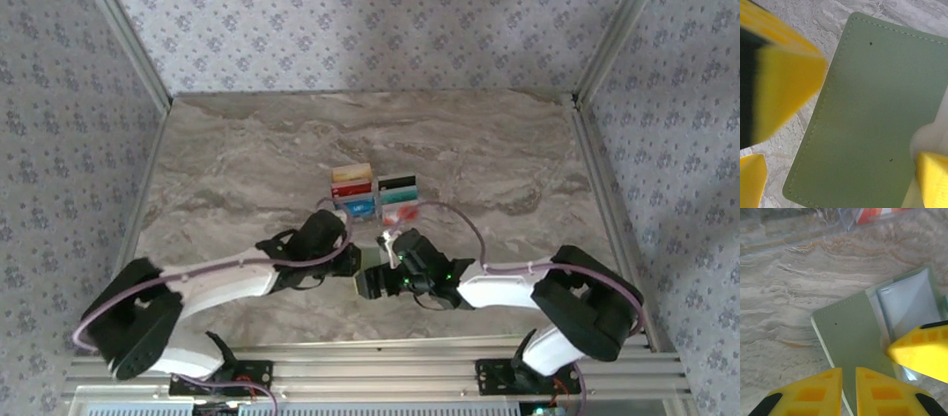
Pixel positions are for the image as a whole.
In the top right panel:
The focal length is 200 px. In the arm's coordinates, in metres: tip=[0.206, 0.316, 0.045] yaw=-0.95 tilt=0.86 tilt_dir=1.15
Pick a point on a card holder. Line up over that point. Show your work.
Card holder: at (878, 108)
Where the gripper would land: (850, 160)
Error right in the image ≈ 0.016 m
Error up in the image ≈ 0.026 m
Image right, in the arm's axes = (cos(yaw), sin(yaw)) = (cos(-0.95), sin(-0.95)) = (0.582, -0.813)
Image up, in the arm's axes = (-sin(yaw), cos(yaw)) = (0.813, 0.582)
Move = error right · image right + error up · image up = 0.016 · (0.582, -0.813) + 0.026 · (0.813, 0.582) = (0.030, 0.002) m
Target = tip + move = (0.206, 0.316) + (0.030, 0.002) = (0.236, 0.318) m
Length of the move = √(0.030² + 0.002²) = 0.030 m
Lined up to begin with (within 0.02 m)? 0.030 ≥ 0.02, so no
